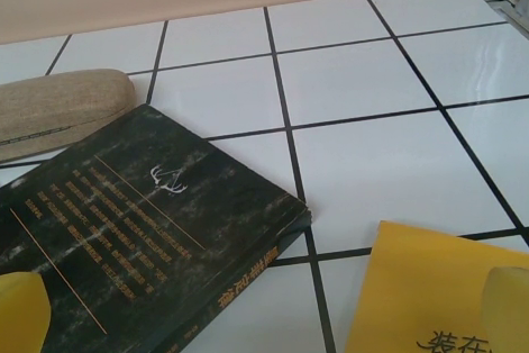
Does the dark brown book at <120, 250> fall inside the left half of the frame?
yes
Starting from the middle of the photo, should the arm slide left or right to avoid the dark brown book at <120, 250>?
right
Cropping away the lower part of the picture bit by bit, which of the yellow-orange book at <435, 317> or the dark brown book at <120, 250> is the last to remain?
the dark brown book
